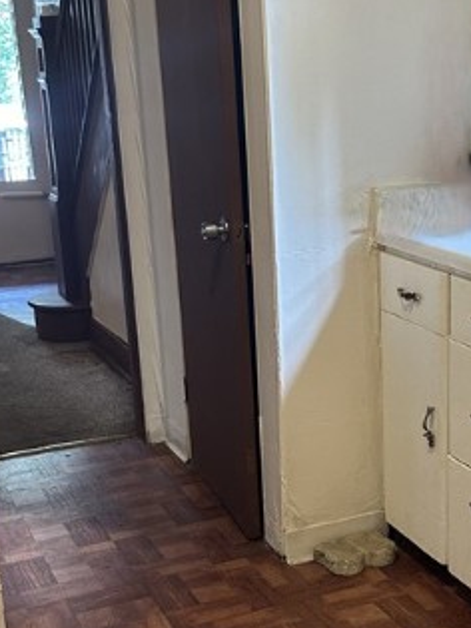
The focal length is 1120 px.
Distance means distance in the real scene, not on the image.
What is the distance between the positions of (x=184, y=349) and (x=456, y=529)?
119 centimetres

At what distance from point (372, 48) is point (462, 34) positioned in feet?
0.88

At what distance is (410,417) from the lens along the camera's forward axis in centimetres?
280

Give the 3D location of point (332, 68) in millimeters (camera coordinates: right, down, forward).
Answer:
(238, -591, 2782)

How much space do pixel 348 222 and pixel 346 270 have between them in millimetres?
121

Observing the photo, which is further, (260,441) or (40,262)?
(40,262)

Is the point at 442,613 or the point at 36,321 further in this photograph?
the point at 36,321

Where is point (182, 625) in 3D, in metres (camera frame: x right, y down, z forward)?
(-0.13, 0.75, 2.67)

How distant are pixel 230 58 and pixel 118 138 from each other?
3.47 feet

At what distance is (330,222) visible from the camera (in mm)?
2840

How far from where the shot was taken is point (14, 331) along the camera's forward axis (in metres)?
5.62

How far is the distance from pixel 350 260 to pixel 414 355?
1.02ft

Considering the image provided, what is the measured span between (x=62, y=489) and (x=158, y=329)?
0.65 meters

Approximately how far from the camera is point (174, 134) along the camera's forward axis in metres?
3.29

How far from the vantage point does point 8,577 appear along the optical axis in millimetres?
2998

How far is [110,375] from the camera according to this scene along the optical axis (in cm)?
476

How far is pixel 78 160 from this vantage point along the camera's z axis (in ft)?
16.7

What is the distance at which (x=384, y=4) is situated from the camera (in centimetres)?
281

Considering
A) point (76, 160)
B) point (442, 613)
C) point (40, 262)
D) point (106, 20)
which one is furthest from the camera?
point (40, 262)

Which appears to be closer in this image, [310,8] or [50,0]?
[310,8]

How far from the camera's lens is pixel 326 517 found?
299 cm

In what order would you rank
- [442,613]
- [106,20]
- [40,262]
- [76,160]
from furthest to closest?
1. [40,262]
2. [76,160]
3. [106,20]
4. [442,613]

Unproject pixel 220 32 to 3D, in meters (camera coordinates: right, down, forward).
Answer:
(-0.03, -0.67, 2.80)
